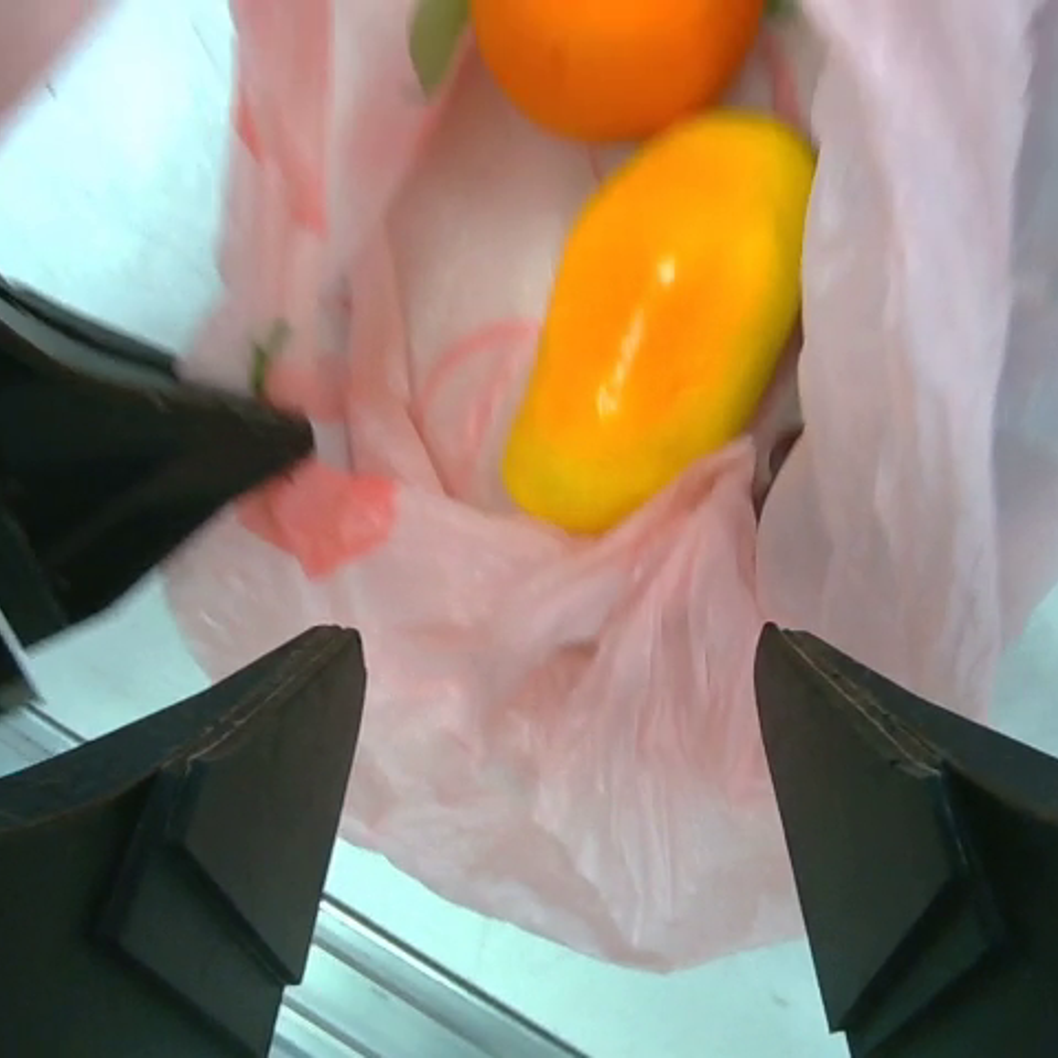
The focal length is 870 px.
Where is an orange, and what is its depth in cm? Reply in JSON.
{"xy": [607, 58], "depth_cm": 20.3}
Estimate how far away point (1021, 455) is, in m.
0.240
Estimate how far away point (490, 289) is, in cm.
26.9
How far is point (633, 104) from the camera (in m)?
0.215
